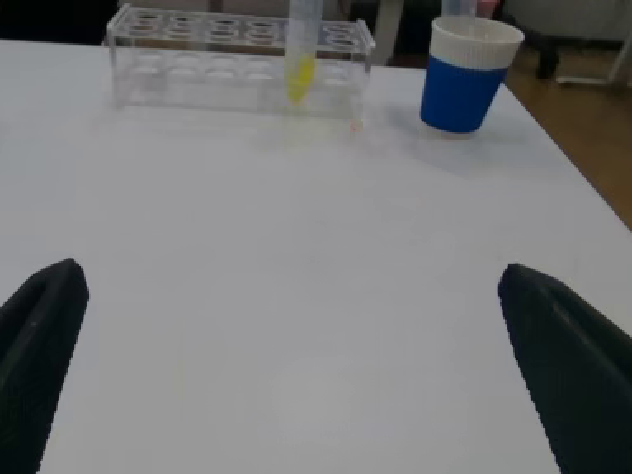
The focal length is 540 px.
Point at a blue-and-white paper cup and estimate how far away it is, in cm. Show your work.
Position in the image: (476, 43)
Endpoints: (428, 70), (501, 80)
Size in pixels = √((501 - 428)² + (80 - 70)²) = 74 px
Actual size ≈ 6.3 cm
Distance = focal length × actual size / size in pixels = 540 × 6.3 / 74 = 46.0 cm
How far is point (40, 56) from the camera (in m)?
0.60
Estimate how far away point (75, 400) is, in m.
0.27
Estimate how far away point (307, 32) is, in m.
0.48
